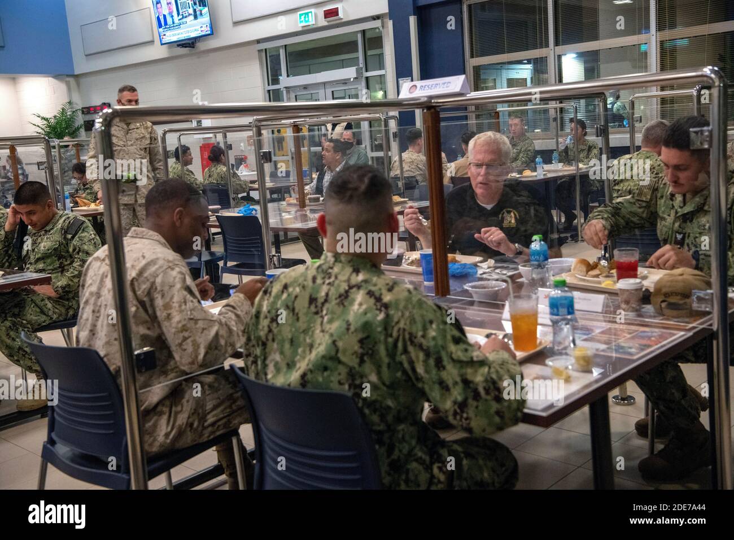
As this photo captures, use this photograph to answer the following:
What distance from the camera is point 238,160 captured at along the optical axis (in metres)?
7.12

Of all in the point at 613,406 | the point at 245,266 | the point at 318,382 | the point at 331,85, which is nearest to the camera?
the point at 318,382

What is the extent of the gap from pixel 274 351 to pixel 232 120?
8192 mm

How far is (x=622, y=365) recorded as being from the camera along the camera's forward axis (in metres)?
1.81

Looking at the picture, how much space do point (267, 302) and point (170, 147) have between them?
172 inches

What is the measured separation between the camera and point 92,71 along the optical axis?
14250 mm

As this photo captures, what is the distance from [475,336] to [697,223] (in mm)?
1143

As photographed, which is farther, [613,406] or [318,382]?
[613,406]

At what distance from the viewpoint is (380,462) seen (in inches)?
63.2

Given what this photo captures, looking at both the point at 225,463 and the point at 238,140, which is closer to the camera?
the point at 225,463

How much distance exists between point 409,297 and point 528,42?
27.5 feet

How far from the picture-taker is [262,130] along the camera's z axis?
5461 mm

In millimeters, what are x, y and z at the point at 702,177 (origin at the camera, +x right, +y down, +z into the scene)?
(1160, -321, 2525)

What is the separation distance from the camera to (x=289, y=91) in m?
11.4

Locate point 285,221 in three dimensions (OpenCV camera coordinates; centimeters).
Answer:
(-59, -35, 527)

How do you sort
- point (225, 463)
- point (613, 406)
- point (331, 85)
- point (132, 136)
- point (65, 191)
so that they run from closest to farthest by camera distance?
point (225, 463) < point (613, 406) < point (132, 136) < point (65, 191) < point (331, 85)

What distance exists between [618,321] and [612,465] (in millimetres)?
417

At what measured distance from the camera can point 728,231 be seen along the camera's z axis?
2443 millimetres

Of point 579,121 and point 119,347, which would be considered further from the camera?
point 579,121

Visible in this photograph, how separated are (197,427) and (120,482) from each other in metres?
0.26

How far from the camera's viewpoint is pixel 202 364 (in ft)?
6.82

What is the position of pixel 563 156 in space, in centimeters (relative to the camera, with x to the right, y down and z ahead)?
(166, -97, 619)

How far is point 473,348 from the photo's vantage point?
5.08ft
